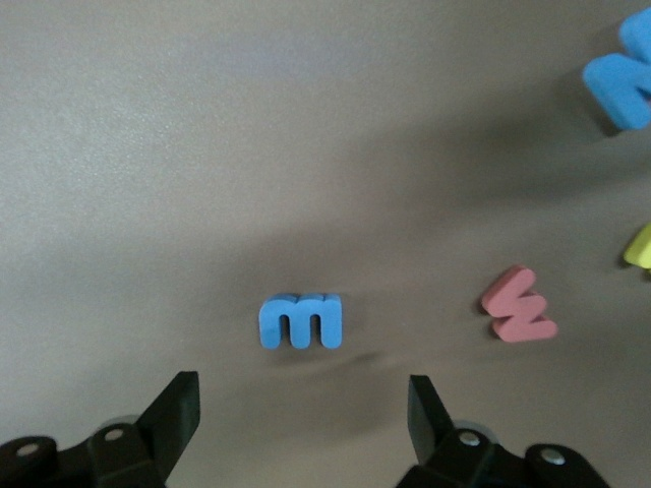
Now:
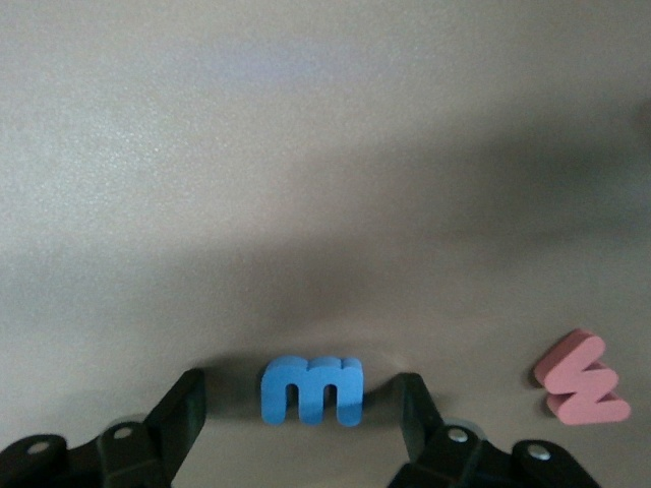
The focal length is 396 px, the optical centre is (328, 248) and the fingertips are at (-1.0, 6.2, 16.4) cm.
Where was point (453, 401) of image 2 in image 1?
[416, 327]
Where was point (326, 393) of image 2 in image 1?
[312, 321]
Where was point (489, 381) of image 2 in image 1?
[445, 311]
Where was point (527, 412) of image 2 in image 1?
[477, 335]
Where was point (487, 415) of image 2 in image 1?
[445, 339]
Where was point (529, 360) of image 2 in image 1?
[476, 291]
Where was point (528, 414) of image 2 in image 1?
[478, 337]
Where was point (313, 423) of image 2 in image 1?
[302, 346]
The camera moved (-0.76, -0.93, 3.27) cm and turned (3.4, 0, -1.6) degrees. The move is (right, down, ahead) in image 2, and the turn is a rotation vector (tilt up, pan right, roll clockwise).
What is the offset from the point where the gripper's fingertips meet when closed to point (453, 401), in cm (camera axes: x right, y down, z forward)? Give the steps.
Match in image 1: (416, 327)
Lens distortion: small
Without the rotation = (416, 327) rotated by (-3.4, 0, 1.6) degrees = (415, 354)
Shift in y = 354 - 401 = -47 px
Pixels from centre = 354 - 248 = 106 px
Depth = (focal length * move down - pixels from centre * move ahead) / shift = (396 * (-0.93) - 106 * 3.27) / (-47) = (-368.28 - 346.62) / (-47) = -714.9 / (-47) = 15.2 cm
Right of the camera = (x - centre x) * depth / focal length = (453 - 328) * 15.2 / 396 = 4.8 cm
Down from the camera = (y - centre y) * depth / focal length = (401 - 248) * 15.2 / 396 = 5.9 cm
From the fingertips = (right, down, depth) - fingertips = (4.8, 5.9, 15.2) - (-1.0, 6.2, 16.4) = (5.8, -0.3, -1.2) cm
Would closing now pinch that exact spot? no
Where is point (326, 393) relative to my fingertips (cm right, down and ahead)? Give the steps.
Match in image 1: (312, 321)
Lens distortion: small
Without the rotation = (312, 321) rotated by (-3.4, 0, 1.6) degrees = (309, 345)
Shift in y = 345 - 393 = -48 px
Pixels from centre = 345 - 248 = 97 px
Depth = (focal length * move down - pixels from centre * move ahead) / shift = (396 * (-0.93) - 97 * 3.27) / (-48) = (-368.28 - 317.19) / (-48) = -685.47 / (-48) = 14.3 cm
Right of the camera = (x - centre x) * depth / focal length = (326 - 328) * 14.3 / 396 = -0.1 cm
Down from the camera = (y - centre y) * depth / focal length = (393 - 248) * 14.3 / 396 = 5.2 cm
From the fingertips = (right, down, depth) - fingertips = (-0.1, 5.2, 14.3) - (-1.0, 6.2, 16.4) = (0.9, -1.0, -2.1) cm
Would closing now pinch that exact spot? maybe
